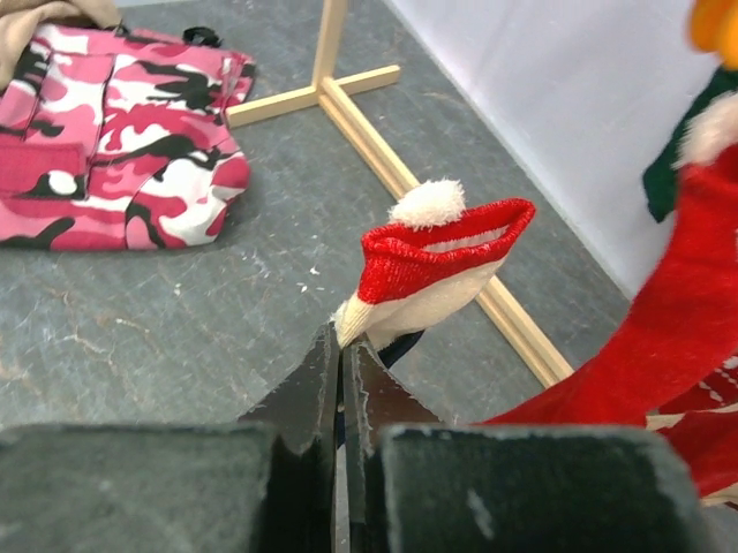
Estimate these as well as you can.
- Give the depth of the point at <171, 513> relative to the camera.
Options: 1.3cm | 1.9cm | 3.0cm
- 3.0cm
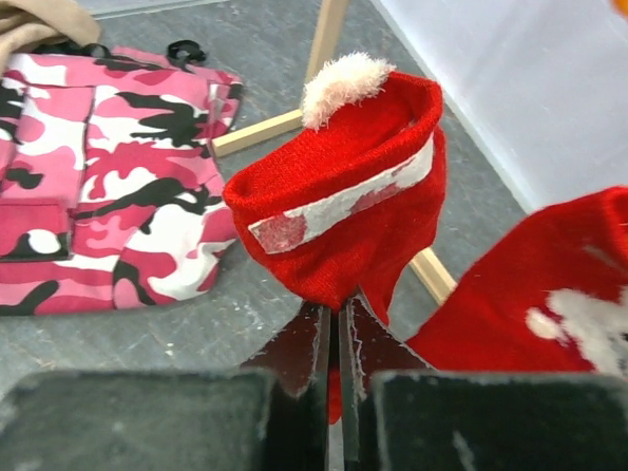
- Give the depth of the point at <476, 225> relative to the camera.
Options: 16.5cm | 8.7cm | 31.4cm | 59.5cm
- 59.5cm
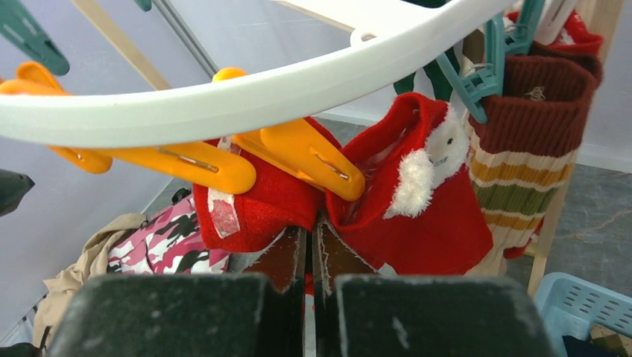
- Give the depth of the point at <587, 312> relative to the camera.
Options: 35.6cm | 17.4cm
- 35.6cm
